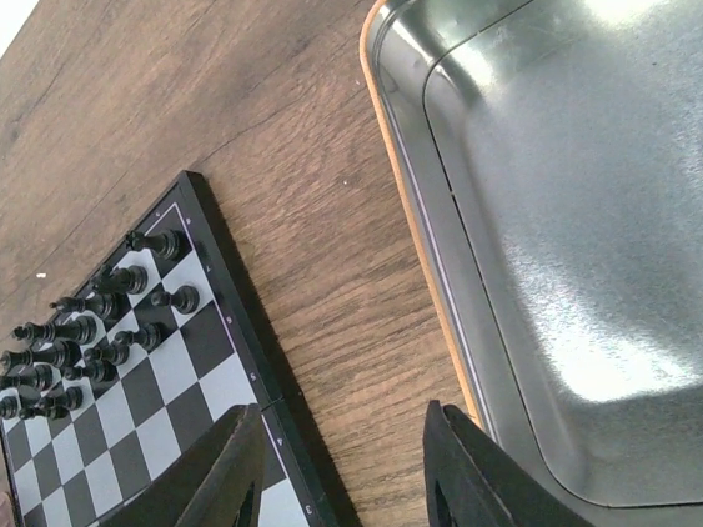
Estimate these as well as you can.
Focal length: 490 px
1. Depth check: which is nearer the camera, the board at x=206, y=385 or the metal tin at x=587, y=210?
the metal tin
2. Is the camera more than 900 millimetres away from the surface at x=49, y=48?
no
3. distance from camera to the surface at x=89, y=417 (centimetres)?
30.8 centimetres
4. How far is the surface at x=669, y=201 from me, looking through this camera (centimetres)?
16.3 centimetres
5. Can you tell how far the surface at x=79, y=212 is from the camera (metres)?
0.361 metres
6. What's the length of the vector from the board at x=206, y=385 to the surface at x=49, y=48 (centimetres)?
34.5 centimetres
